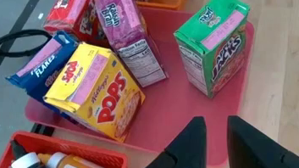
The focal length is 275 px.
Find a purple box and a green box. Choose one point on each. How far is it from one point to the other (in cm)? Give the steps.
Purple box: at (130, 37), depth ≈ 28.8 cm
Green box: at (211, 42), depth ≈ 27.1 cm
Difference in the image plane ≈ 8.3 cm
Depth difference = 28.8 - 27.1 = 1.7 cm
Total distance = √(difference in the image plane² + depth difference²) = √(8.3² + 1.7²) = 8.5 cm
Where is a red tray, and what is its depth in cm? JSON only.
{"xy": [63, 150], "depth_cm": 33.4}
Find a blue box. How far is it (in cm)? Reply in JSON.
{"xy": [42, 62], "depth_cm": 28.1}
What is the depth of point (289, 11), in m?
0.419
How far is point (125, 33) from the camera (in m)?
0.286
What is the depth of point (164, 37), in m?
0.425
